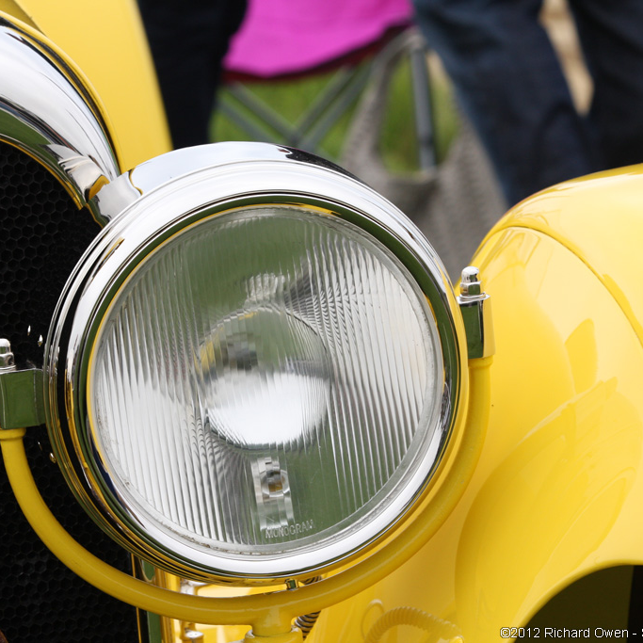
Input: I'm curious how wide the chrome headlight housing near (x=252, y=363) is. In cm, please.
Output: I'd say 28.4 centimeters.
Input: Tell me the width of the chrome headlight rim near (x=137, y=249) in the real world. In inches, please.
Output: 10.7 inches
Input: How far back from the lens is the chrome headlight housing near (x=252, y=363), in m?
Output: I'd say 0.903 meters.
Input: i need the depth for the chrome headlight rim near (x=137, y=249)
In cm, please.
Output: About 86.6 centimeters from the camera.
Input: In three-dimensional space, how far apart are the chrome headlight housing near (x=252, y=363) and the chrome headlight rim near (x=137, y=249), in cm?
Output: They're about 10.9 centimeters apart.
